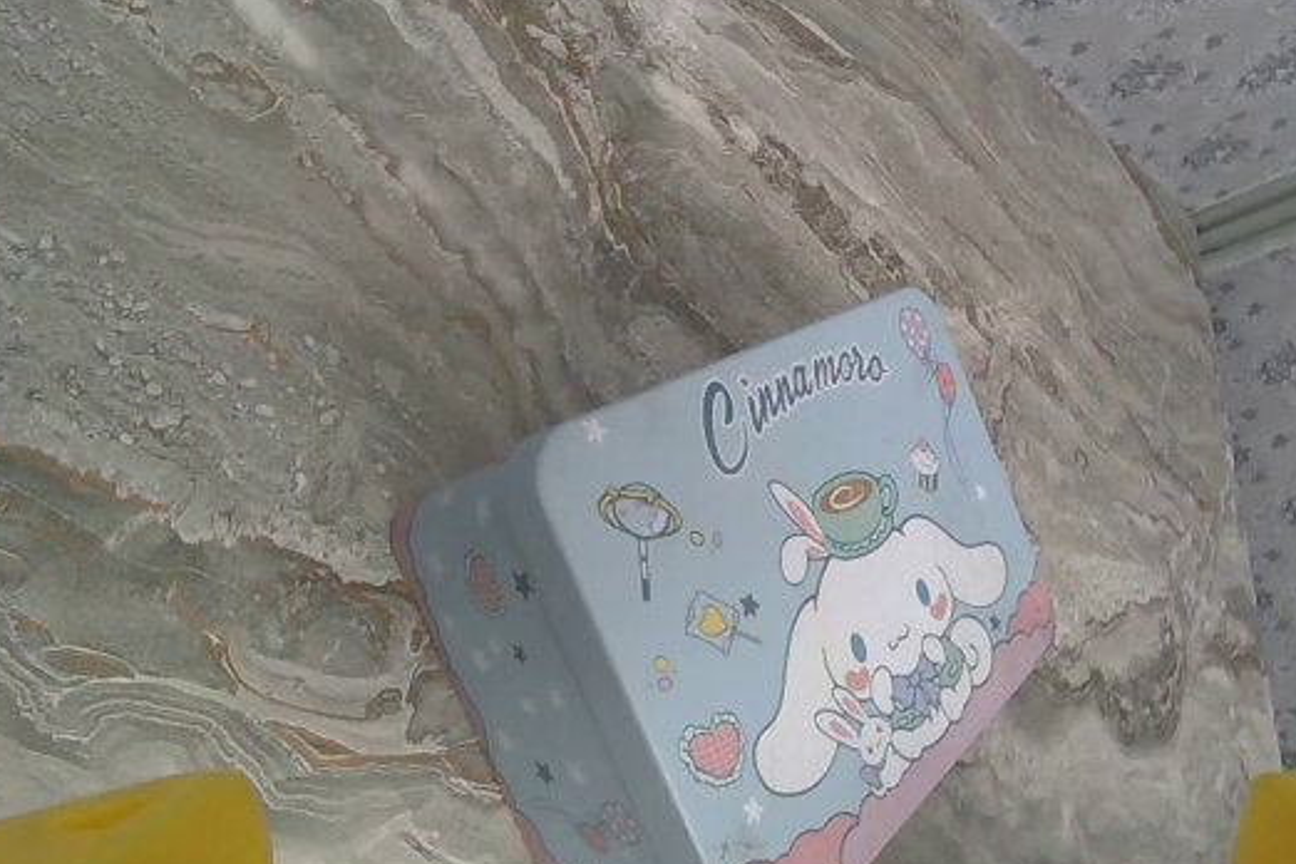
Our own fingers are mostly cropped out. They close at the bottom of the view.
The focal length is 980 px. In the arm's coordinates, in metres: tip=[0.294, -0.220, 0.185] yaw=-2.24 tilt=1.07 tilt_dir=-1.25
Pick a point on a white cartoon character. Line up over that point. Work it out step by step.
White cartoon character: at (867, 733)
Where the gripper would land: (189, 836)
Offset right in the picture ≈ 0.135 m
Offset up in the picture ≈ 0.025 m
Picture right, in the arm's axes = (cos(yaw), sin(yaw)) = (cos(-2.24), sin(-2.24)) = (-0.620, -0.784)
Picture up, in the arm's axes = (-sin(yaw), cos(yaw)) = (0.784, -0.620)
Move = offset right × picture right + offset up × picture up = 0.135 × (-0.620, -0.784) + 0.025 × (0.784, -0.620) = (-0.064, -0.121) m
New position = tip + move = (0.294, -0.220) + (-0.064, -0.121) = (0.230, -0.341) m
Length of the move = √((-0.064)² + (-0.121)²) = 0.137 m
Lined up already (within 0.02 m)? 0.137 ≥ 0.02, so no
